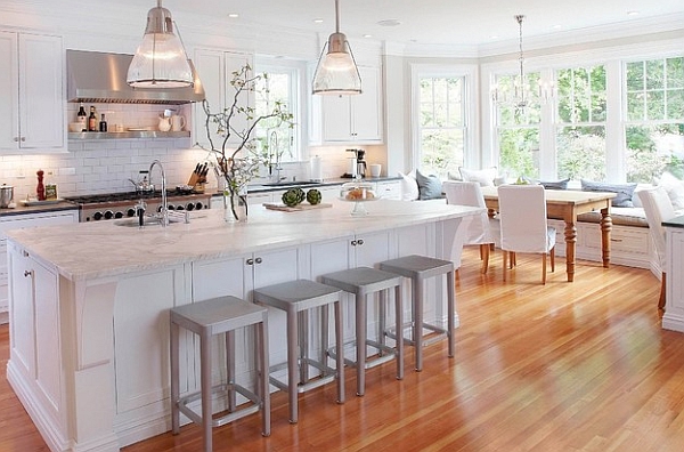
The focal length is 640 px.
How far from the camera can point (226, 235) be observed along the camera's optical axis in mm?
3426

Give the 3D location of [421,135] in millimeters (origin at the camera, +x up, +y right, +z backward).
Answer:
(1226, 1072, -8703)

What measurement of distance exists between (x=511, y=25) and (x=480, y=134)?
1911mm

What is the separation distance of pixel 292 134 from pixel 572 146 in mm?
3489

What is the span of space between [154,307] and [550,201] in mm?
4303

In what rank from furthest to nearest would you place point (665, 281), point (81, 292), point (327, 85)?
point (665, 281) > point (327, 85) > point (81, 292)

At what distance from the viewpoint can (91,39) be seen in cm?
566

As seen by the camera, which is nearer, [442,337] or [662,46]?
[442,337]

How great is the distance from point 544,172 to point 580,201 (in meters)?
2.23

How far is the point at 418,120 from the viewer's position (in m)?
8.62

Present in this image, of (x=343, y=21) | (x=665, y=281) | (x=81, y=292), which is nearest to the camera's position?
(x=81, y=292)

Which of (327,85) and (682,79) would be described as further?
(682,79)

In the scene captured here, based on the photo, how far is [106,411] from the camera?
2902 millimetres

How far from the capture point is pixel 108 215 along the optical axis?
5496 millimetres

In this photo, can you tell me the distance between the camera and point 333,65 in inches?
156

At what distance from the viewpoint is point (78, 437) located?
2838 millimetres

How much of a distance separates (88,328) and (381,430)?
56.6 inches

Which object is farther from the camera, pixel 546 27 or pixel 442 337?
pixel 546 27

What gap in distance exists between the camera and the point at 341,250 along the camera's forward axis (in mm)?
3910

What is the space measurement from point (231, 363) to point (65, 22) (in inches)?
147

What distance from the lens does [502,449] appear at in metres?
2.90

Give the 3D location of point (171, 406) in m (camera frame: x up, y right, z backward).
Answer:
(-0.88, -0.83, -3.15)

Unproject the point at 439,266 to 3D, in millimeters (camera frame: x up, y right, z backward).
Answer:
(-250, 601, -3967)
